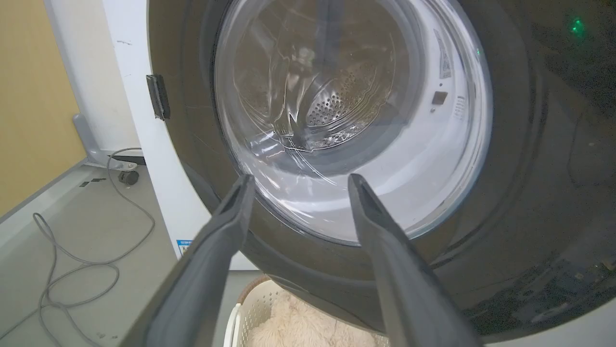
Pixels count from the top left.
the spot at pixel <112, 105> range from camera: 863 mm
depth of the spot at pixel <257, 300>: 434 mm
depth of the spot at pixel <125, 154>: 965 mm
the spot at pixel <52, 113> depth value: 740 mm
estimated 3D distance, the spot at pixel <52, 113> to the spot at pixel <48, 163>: 167 mm
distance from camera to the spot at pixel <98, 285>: 563 mm
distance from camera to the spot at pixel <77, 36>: 727 mm
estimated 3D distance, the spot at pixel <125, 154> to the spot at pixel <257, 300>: 902 mm
